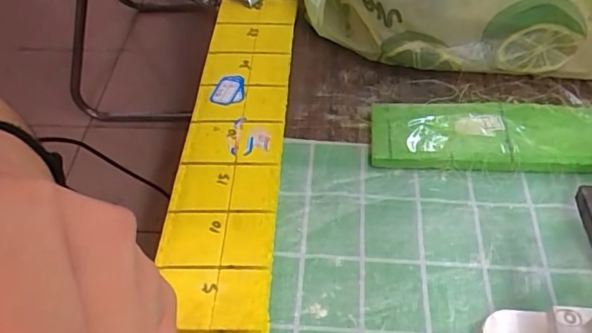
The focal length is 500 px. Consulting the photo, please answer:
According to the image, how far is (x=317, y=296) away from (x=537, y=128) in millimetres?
206

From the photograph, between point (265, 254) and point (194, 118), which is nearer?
point (265, 254)

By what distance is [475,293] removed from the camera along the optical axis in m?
0.304

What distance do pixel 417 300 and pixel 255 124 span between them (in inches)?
6.80

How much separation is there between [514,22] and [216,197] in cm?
26.4

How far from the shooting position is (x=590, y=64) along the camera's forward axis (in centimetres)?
39.2

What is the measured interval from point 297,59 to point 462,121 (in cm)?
15.4

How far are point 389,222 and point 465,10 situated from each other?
18.0 centimetres

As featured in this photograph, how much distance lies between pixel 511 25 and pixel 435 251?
0.193m

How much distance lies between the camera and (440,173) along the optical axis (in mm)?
358

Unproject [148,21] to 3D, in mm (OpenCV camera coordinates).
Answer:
(-462, -456, 1564)

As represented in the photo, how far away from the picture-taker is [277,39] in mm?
438

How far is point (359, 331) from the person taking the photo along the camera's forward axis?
29.1cm

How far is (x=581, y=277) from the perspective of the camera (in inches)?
12.07

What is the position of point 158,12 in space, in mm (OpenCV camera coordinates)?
(-438, -489, 1587)

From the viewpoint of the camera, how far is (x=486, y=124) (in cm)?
37.0

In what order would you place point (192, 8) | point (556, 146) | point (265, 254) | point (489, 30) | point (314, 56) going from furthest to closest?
point (192, 8), point (314, 56), point (489, 30), point (556, 146), point (265, 254)

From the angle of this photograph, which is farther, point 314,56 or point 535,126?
point 314,56

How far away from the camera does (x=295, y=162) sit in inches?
14.66

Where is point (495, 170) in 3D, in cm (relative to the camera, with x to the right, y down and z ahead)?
(14.4, 0.3, 35.6)

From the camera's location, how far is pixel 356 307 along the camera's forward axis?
302mm

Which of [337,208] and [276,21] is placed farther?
[276,21]

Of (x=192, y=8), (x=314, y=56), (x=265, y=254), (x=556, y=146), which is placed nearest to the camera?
(x=265, y=254)
